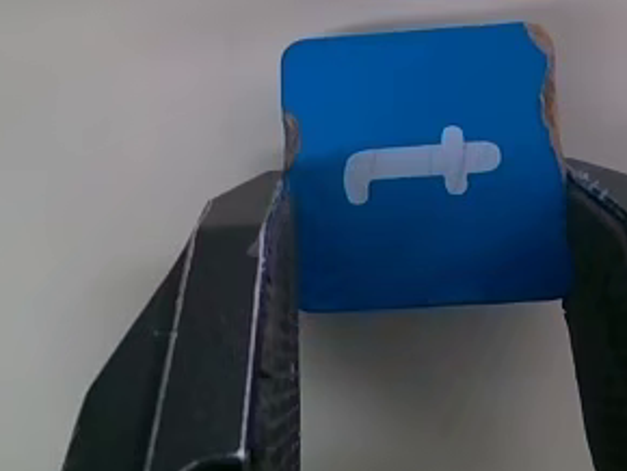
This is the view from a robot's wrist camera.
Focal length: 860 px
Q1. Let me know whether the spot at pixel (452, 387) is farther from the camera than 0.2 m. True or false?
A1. False.

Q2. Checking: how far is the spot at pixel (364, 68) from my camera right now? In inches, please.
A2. About 4.0 in.

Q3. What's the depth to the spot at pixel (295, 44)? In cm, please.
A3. About 9.9 cm.

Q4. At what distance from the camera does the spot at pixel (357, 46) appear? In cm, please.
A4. About 10.2 cm.

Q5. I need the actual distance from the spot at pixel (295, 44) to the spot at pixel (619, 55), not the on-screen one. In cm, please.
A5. About 4.3 cm.

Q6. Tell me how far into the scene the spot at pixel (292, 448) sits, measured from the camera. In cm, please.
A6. About 8.1 cm.

